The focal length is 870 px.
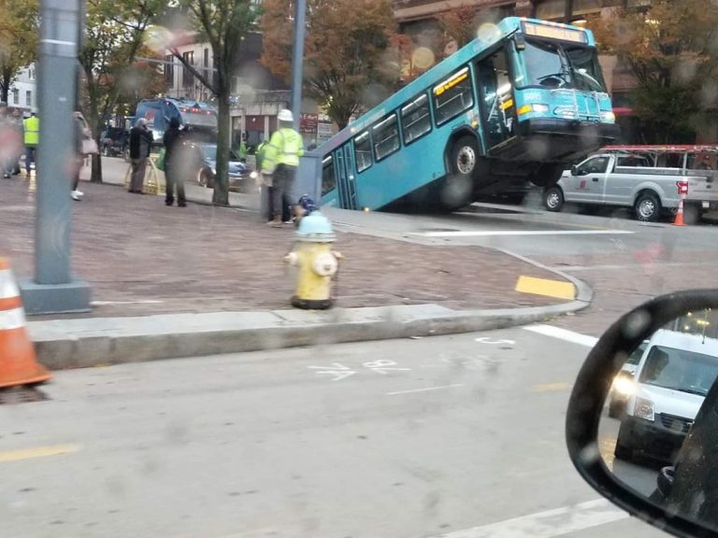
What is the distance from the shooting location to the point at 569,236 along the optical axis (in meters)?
17.4

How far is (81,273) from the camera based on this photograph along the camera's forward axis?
959 cm

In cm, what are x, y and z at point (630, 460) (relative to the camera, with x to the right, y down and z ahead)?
(66, 47, 211)

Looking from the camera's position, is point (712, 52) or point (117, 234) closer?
point (117, 234)

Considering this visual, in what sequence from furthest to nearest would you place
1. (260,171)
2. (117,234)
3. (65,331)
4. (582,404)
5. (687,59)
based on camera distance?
(687,59) → (260,171) → (117,234) → (65,331) → (582,404)

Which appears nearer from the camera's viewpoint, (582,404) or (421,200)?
(582,404)

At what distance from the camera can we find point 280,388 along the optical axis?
6336 millimetres

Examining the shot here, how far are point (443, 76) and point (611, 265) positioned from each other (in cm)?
673

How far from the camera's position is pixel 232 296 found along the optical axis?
8.89 metres

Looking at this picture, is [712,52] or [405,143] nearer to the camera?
[405,143]

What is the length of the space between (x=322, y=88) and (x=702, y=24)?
15.8 meters

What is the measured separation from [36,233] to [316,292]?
260 centimetres

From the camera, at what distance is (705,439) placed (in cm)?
190

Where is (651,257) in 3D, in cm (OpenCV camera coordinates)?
(496, -20, 1470)

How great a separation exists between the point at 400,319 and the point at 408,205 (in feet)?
42.3

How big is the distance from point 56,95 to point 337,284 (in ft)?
12.4

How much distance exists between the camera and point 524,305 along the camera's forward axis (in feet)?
31.9

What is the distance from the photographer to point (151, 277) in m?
9.59

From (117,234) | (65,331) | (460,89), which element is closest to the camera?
(65,331)

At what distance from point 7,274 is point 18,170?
2141 centimetres

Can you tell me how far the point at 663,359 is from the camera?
2.21 m

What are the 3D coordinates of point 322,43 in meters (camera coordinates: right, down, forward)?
(-1.50, -9.17, 35.16)

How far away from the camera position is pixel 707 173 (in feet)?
73.6
